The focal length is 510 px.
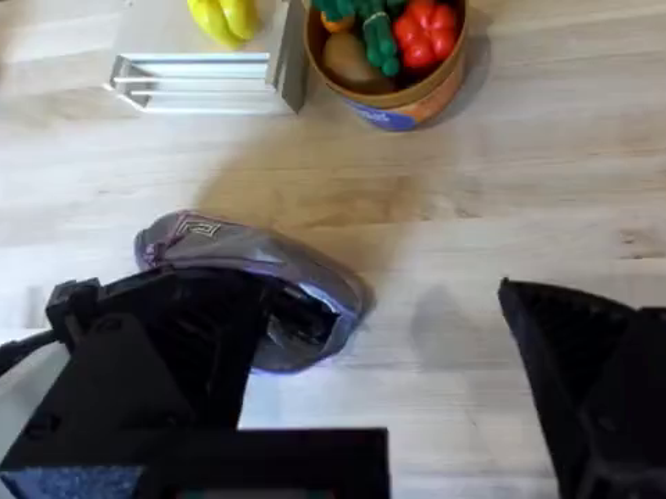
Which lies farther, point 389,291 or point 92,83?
point 92,83

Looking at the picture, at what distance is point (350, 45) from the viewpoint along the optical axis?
41.2cm

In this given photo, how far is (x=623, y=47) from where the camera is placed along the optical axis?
44.2cm

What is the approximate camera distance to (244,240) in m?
0.44

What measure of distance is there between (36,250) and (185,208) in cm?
18.6

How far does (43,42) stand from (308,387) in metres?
0.53

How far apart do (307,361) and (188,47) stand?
1.068 feet

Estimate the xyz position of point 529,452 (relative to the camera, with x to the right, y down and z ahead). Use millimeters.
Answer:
(166, 172, 418)

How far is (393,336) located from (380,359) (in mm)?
25

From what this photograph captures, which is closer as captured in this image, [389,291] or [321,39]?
[321,39]

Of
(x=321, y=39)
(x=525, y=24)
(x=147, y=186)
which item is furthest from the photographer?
(x=147, y=186)

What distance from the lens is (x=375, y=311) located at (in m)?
0.48

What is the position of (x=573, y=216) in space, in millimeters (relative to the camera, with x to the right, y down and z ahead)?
(214, -29, 434)

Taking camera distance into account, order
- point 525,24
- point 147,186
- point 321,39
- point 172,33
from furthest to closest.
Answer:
point 147,186 → point 172,33 → point 525,24 → point 321,39

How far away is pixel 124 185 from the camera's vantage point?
0.58 meters

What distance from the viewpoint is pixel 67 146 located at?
613mm

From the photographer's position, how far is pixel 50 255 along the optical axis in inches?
23.44

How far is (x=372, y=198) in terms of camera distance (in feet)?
1.62

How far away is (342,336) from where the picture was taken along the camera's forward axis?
1.453ft

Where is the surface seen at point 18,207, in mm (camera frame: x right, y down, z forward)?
(-359, -49, 620)

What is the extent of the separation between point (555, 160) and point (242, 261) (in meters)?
0.29

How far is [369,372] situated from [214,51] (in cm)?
34.0

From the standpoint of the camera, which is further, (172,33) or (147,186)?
(147,186)
